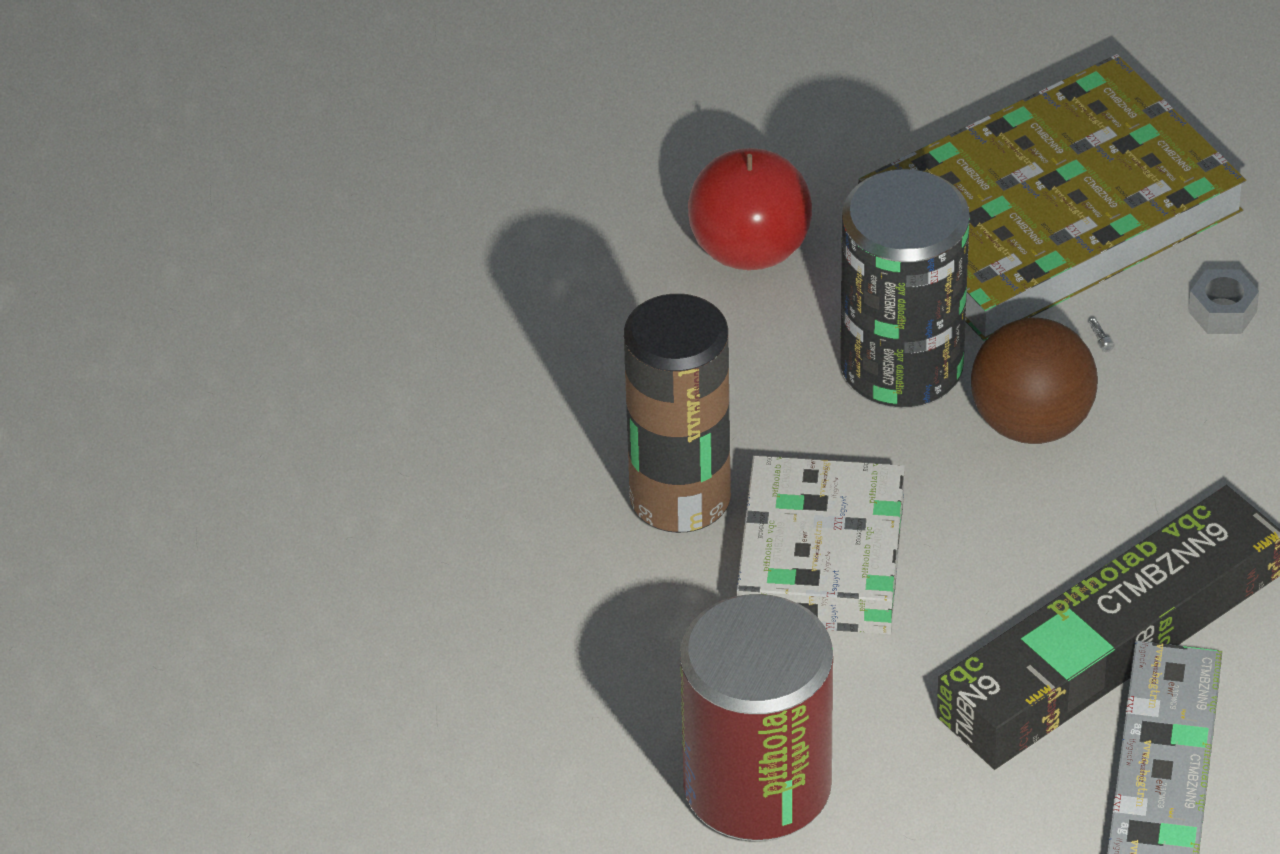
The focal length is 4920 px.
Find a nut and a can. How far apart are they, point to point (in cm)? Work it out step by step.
Nut: pixel (1224, 289), depth ≈ 266.7 cm
Can: pixel (678, 412), depth ≈ 249.5 cm
Gap across the image ≈ 30.5 cm
Depth gap = 266.7 - 249.5 = 17.2 cm
Distance = √(gap across the image² + depth gap²) = √(30.5² + 17.2²) = 35.0 cm
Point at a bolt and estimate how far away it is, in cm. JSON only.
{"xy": [1101, 336], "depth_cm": 264.8}
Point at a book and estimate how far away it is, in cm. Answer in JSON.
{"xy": [1075, 190], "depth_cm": 269.5}
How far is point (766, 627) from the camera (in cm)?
238.5
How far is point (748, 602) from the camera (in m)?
2.395
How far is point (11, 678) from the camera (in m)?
2.516
